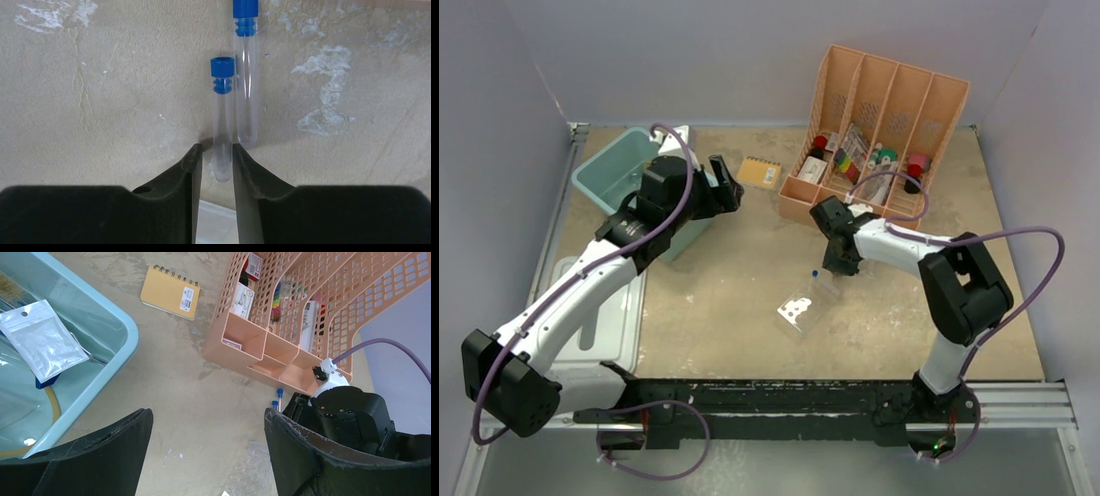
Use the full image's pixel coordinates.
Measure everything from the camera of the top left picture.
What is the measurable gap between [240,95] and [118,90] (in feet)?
0.242

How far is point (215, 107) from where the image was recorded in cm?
13.9

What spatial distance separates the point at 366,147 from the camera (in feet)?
0.504

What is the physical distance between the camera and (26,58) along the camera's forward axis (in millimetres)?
125

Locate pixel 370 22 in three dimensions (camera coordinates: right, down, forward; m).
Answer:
(0.081, -0.056, 0.117)

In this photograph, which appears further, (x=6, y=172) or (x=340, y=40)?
(x=6, y=172)

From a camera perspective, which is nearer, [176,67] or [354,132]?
[176,67]

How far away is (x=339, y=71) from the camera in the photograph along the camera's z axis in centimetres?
12.9

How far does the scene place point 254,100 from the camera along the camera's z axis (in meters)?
0.137

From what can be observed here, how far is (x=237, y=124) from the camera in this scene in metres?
0.144

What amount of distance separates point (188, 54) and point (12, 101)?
11.6 centimetres

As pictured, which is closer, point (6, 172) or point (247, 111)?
point (247, 111)

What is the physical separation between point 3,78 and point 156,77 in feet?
0.300

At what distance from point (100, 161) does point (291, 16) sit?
0.155 meters

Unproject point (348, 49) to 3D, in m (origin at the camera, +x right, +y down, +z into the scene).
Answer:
(0.073, -0.043, 0.124)

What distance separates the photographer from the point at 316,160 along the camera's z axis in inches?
6.23

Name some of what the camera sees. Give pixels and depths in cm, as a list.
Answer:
- test tube (222,121): 14.4 cm

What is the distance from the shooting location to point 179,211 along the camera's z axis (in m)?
0.066
